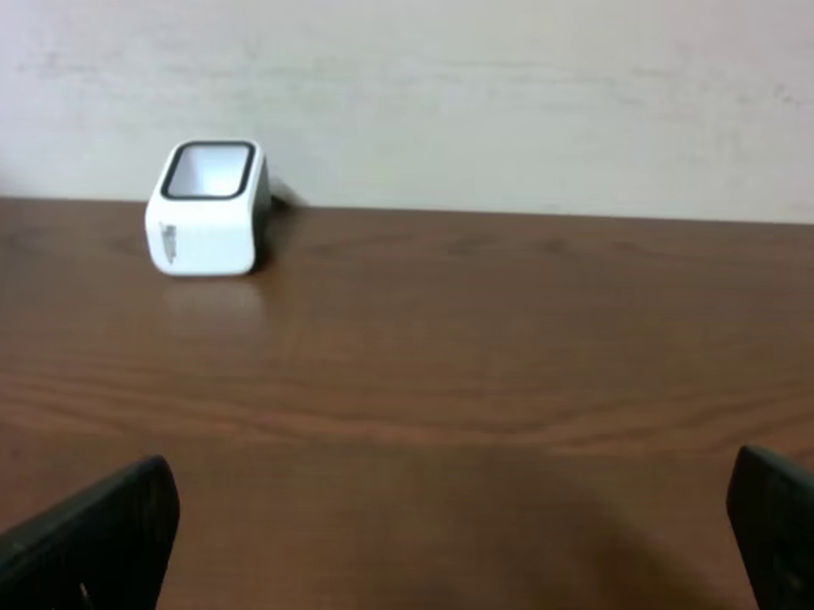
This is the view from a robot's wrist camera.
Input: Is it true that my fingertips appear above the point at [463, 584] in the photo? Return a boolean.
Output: true
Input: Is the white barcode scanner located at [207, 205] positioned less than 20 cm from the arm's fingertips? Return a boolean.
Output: false
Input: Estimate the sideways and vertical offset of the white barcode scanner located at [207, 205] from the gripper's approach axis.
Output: left: 19.6 cm; down: 4.4 cm
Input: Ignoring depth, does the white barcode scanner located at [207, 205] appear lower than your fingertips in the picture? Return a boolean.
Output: false
